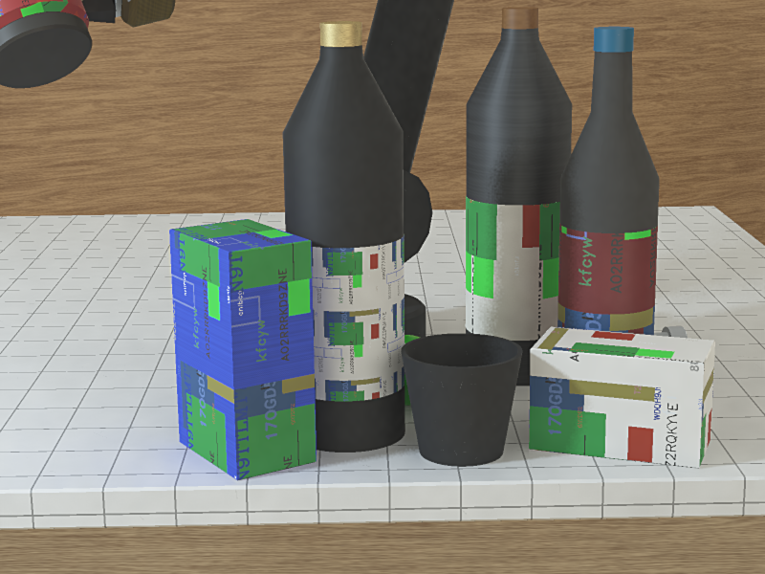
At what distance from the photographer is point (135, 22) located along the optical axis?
115.3cm

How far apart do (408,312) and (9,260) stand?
1.971 feet

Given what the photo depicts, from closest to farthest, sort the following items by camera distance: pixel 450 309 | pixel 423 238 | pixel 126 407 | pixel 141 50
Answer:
pixel 126 407 < pixel 423 238 < pixel 450 309 < pixel 141 50

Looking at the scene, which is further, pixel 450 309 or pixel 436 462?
pixel 450 309

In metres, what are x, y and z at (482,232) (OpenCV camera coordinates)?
(0.083, -0.045, 1.204)

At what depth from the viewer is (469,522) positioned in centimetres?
323.3

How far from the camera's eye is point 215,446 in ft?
3.421

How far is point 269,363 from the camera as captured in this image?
39.98 inches

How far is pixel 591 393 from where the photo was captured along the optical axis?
1.048 m

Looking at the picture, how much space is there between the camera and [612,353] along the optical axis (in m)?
1.041

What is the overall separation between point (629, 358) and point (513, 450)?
0.373 feet

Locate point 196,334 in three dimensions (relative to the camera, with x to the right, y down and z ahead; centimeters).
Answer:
(-13.4, 3.4, 104.3)

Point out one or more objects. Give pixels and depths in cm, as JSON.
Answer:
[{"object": "bottle", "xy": [350, 243], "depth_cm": 103.5}]

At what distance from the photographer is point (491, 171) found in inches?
46.66

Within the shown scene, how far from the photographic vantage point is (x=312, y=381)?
40.88 inches

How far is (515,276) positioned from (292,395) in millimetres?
257

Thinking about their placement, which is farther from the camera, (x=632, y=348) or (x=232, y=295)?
(x=632, y=348)

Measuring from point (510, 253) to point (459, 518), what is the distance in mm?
263
